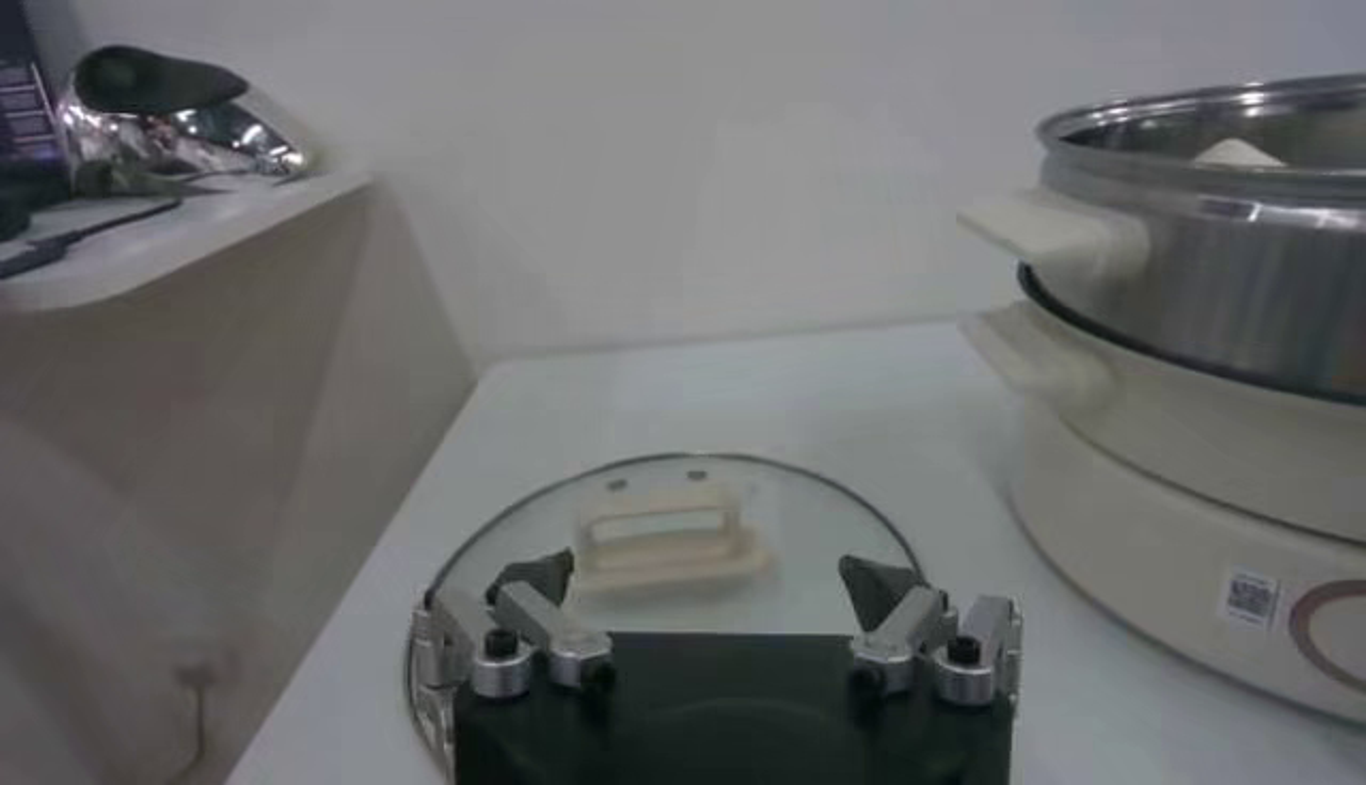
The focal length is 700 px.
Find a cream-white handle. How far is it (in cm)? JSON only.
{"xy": [1059, 233], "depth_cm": 27.7}
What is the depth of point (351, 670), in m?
0.367
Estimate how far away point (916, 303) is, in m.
0.688
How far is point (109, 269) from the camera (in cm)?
36.8
